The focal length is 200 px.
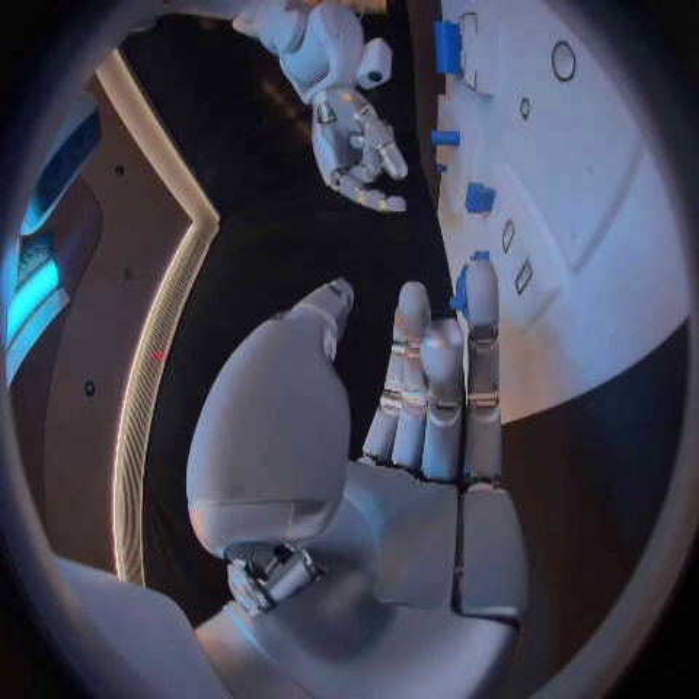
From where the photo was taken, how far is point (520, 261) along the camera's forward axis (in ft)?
0.419

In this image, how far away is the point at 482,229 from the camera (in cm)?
19.7

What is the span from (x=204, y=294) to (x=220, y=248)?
1.428ft

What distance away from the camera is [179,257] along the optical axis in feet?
4.106

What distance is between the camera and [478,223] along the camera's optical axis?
0.674 feet

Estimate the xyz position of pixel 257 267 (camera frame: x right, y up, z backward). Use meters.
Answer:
(-0.624, 0.437, -1.179)

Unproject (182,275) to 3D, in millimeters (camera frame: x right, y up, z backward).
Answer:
(-1420, 501, -1271)

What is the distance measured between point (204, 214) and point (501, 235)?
7.694 feet

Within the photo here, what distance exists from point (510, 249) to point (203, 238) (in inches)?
87.52

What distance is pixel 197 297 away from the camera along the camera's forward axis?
126.9cm

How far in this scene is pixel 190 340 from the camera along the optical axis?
1.113 meters

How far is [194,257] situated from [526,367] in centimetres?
212.5

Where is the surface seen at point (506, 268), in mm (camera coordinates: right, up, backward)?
(151, 65, -157)

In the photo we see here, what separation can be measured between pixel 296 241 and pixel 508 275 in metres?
1.235

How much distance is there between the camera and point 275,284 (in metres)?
1.068

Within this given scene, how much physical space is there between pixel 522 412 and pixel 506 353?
2.14 inches

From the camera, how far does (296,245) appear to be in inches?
45.22

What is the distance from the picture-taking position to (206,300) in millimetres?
1216

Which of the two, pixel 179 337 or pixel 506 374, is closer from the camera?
pixel 506 374
